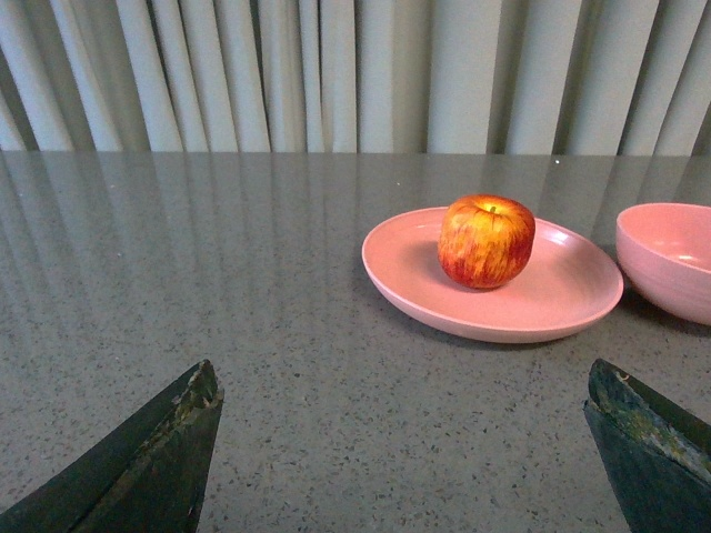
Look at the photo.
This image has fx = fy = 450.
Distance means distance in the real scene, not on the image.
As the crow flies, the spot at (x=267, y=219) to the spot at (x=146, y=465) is 42 centimeters.
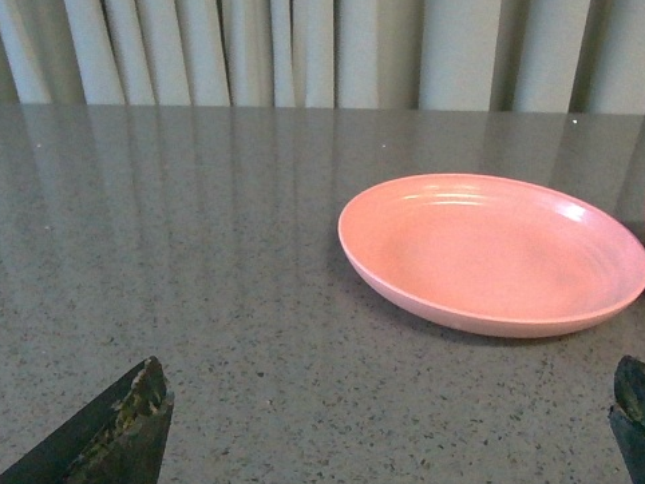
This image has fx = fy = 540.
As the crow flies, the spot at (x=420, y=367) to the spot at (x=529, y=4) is 59 centimeters.
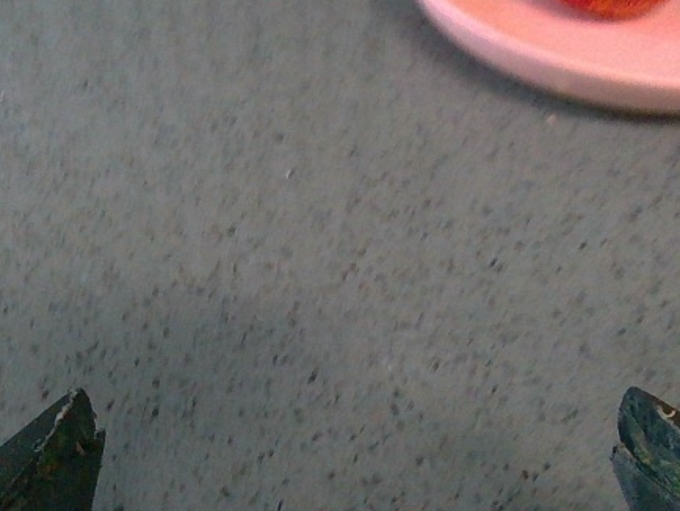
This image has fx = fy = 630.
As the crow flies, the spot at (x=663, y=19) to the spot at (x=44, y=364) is 29 centimeters.
